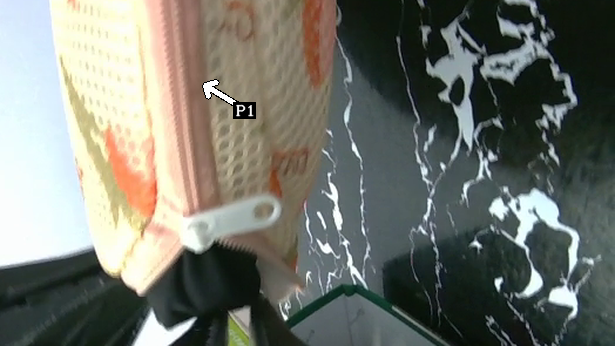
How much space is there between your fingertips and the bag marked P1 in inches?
3.0
